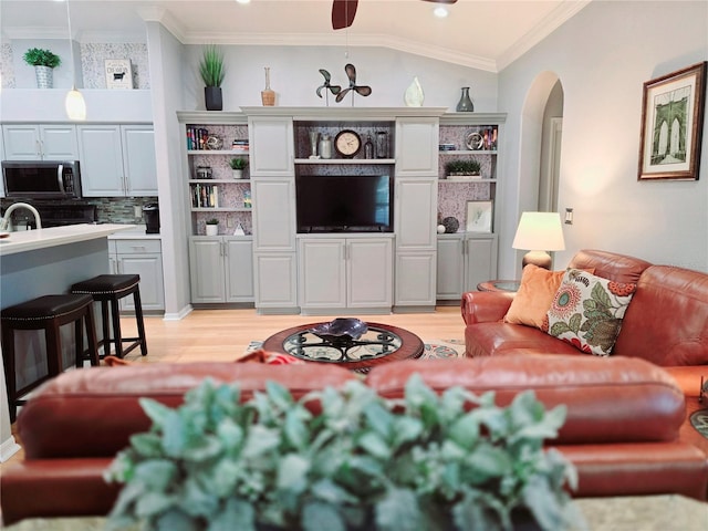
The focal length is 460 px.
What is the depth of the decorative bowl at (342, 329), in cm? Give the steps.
Endpoints: (310, 329), (367, 329)
Physical span ≈ 34.8 cm
Span in the image = 367 - 310 = 57 px
Depth = focal length · physical span / span in the image = 460 · 34.8 / 57 = 280.8 cm
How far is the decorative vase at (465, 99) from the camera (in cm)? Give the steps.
Endpoints: (465, 86), (465, 112)
Physical span ≈ 29.6 cm
Span in the image = 112 - 86 = 26 px
Depth = focal length · physical span / span in the image = 460 · 29.6 / 26 = 523.7 cm
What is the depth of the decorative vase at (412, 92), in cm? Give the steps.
Endpoints: (415, 76), (415, 107)
Physical span ≈ 33.8 cm
Span in the image = 107 - 76 = 31 px
Depth = focal length · physical span / span in the image = 460 · 33.8 / 31 = 501.5 cm
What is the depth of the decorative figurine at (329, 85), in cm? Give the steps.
Endpoints: (322, 68), (322, 97)
Physical span ≈ 29.3 cm
Span in the image = 97 - 68 = 29 px
Depth = focal length · physical span / span in the image = 460 · 29.3 / 29 = 464.8 cm
